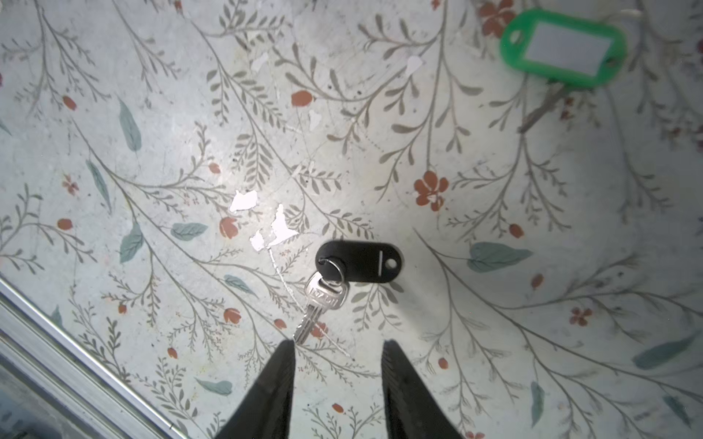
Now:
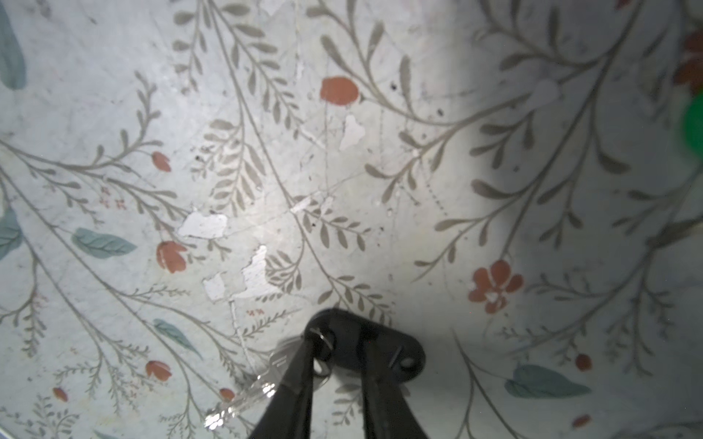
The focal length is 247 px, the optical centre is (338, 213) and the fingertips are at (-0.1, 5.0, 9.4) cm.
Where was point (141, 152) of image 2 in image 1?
[203, 166]
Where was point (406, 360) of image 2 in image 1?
[389, 261]
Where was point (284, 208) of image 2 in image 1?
[287, 176]
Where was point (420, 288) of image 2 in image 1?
[383, 205]
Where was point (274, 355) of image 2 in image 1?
[305, 282]
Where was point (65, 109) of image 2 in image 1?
[161, 153]
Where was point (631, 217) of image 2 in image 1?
[499, 118]
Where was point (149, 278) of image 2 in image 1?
[218, 246]
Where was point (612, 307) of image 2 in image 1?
[515, 182]
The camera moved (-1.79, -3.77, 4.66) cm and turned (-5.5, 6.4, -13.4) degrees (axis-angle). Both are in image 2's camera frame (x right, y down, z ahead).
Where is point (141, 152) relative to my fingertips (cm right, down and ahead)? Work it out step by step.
Same point in image 1: (203, 166)
Lens distortion: small
Without the rotation = (203, 166) rotated by (5.5, -6.4, 13.4) degrees = (179, 100)
Shift in y = 100 - 152 = -52 px
Pixels from centre = 100 - 213 = -113 px
Depth = (focal length * move down - pixels from centre * move ahead) / shift = (247 * (-3.77) - (-113) * 4.66) / (-52) = (-931.19 - (-526.58)) / (-52) = -404.61 / (-52) = 7.8 cm
Right of the camera = (x - centre x) * depth / focal length = (141 - 338) * 7.8 / 247 = -6.2 cm
Down from the camera = (y - centre y) * depth / focal length = (152 - 213) * 7.8 / 247 = -1.9 cm
From the fingertips = (right, down, depth) - fingertips = (-6.2, -1.9, 7.8) - (-0.1, 5.0, 9.4) = (-6.1, -6.9, -1.6) cm
Between the fingers? no
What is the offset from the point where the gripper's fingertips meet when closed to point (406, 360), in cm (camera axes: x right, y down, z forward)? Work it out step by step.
Same point in image 1: (389, 261)
Lens distortion: small
Without the rotation = (389, 261) rotated by (5.5, -6.4, 13.4) degrees = (351, 243)
Shift in y = 243 - 360 = -117 px
Pixels from centre = 243 - 213 = 30 px
Depth = (focal length * move down - pixels from centre * move ahead) / shift = (247 * (-3.77) - 30 * 4.66) / (-117) = (-931.19 - 139.8) / (-117) = -1070.99 / (-117) = 9.2 cm
Right of the camera: about 2.5 cm
Down from the camera: about 5.1 cm
From the fingertips = (right, down, depth) - fingertips = (2.5, 5.1, 9.2) - (-0.1, 5.0, 9.4) = (2.6, 0.1, -0.2) cm
Between the fingers? maybe
